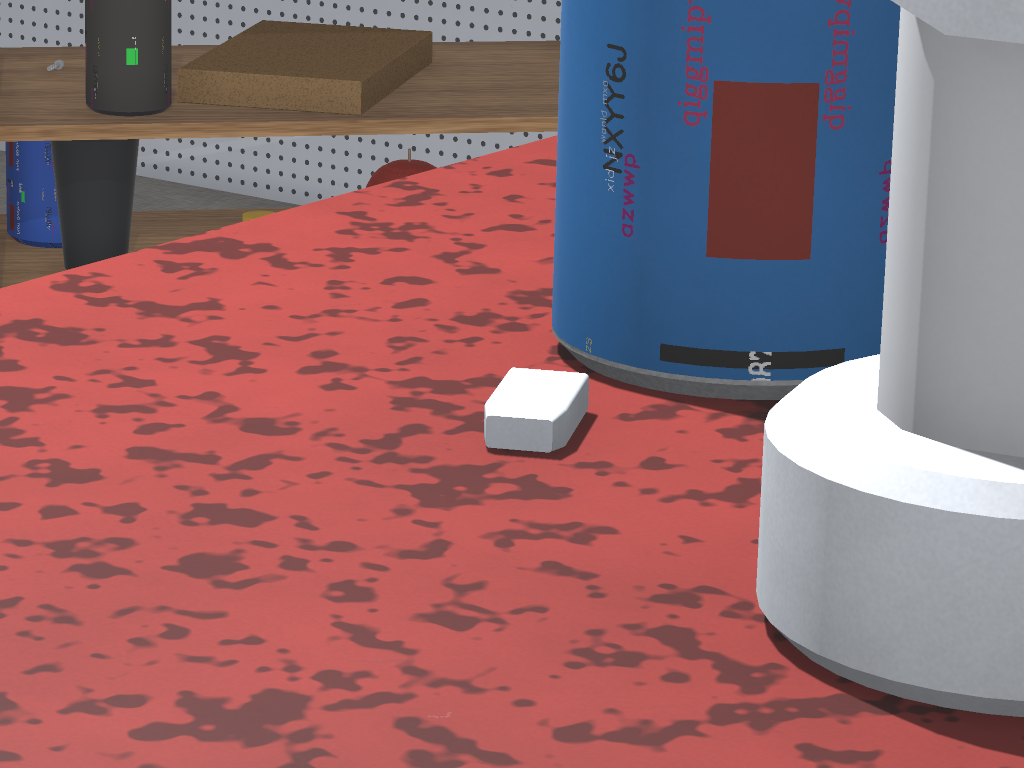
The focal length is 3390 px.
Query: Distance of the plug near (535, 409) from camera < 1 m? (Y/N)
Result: Y
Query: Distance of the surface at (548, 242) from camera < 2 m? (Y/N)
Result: Y
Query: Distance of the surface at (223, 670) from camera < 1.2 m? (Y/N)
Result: Y
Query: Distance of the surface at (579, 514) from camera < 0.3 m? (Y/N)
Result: N
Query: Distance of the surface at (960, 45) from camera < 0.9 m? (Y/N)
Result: Y
